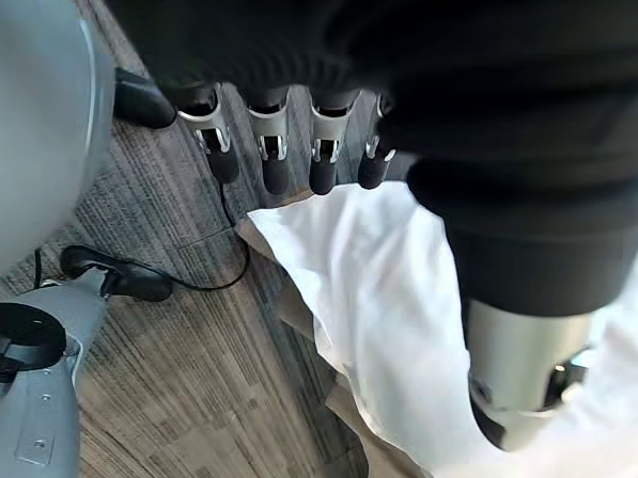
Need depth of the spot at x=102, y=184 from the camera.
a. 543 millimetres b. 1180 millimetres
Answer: a.
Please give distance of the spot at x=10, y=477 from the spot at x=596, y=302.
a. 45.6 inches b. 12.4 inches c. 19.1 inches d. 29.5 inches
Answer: b.
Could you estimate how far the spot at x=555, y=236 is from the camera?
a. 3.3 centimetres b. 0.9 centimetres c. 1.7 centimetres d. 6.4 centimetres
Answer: d.
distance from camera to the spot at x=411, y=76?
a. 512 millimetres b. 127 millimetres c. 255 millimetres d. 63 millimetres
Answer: d.
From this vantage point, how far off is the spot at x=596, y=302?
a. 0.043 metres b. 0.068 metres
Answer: b.
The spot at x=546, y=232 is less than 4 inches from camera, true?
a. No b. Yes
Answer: b.
